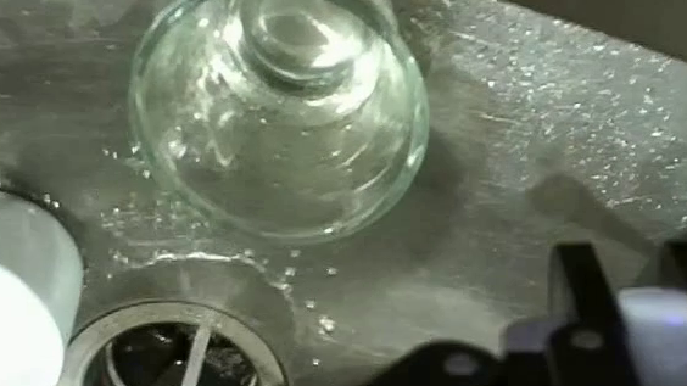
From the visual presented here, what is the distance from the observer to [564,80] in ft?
1.263

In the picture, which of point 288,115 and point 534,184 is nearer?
point 288,115

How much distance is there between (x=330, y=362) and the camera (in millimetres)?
459

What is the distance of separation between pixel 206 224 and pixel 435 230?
10.6 cm

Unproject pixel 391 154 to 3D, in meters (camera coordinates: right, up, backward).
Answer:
(0.016, 0.013, -0.294)

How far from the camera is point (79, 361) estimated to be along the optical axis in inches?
18.08

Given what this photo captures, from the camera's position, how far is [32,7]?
15.07 inches

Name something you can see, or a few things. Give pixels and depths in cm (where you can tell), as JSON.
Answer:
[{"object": "mug", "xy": [669, 367], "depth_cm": 13.0}, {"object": "drinking glass", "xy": [279, 102]}]

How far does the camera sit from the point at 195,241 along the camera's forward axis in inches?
16.92

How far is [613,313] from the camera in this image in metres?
0.129

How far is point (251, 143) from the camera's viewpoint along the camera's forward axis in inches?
13.22

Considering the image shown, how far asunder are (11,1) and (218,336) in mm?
180

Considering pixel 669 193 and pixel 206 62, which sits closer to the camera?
pixel 206 62

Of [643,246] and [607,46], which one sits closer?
[607,46]

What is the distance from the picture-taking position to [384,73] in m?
0.328

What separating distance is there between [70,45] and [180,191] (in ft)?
0.436

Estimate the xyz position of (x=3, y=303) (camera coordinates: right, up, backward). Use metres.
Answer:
(-0.128, -0.043, -0.364)

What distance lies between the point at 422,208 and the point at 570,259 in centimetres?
26.6
